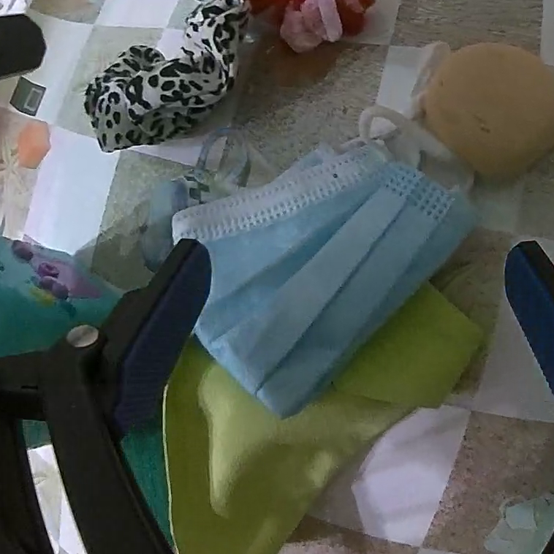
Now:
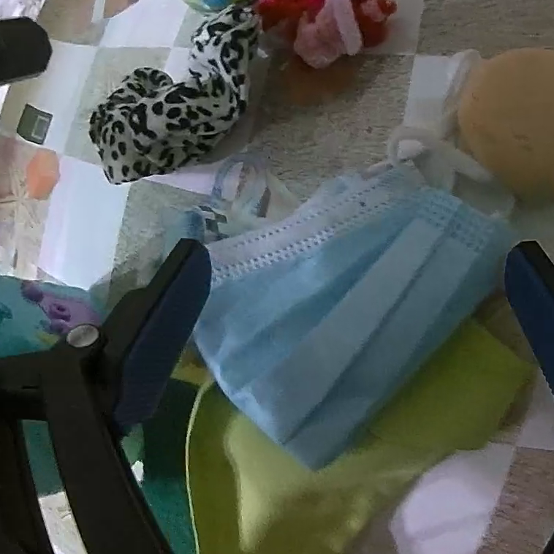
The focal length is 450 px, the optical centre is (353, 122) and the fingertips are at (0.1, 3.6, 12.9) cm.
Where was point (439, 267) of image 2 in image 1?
[401, 232]
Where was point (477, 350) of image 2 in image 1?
[434, 313]
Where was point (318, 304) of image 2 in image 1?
[290, 262]
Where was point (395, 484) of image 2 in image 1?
[357, 442]
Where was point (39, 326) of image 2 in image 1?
[30, 281]
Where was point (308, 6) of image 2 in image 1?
out of view
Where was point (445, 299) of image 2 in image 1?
[406, 262]
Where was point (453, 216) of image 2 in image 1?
[415, 187]
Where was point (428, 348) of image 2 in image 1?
[389, 305]
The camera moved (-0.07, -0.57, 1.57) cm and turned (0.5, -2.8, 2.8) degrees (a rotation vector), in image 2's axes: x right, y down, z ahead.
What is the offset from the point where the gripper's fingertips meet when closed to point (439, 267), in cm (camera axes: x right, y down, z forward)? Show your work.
Same point in image 1: (401, 232)
Lens distortion: too large to triangulate
Depth ≈ 11.4 cm
Right of the camera ≈ 2.3 cm
Down from the camera ≈ 3.9 cm
From the fingertips = (right, down, depth) - fingertips = (2.3, 3.9, 11.4) - (0.1, 3.6, 12.9) = (2.2, 0.3, -1.5) cm
Between the fingers? maybe
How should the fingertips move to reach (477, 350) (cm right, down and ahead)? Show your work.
Same point in image 1: (434, 313)
Lens distortion: too large to triangulate
Depth ≈ 11.9 cm
Right of the camera ≈ 3.7 cm
Down from the camera ≈ 6.9 cm
From the fingertips = (right, down, depth) - fingertips = (3.7, 6.9, 11.9) - (0.1, 3.6, 12.9) = (3.6, 3.3, -1.0) cm
Between the fingers? no
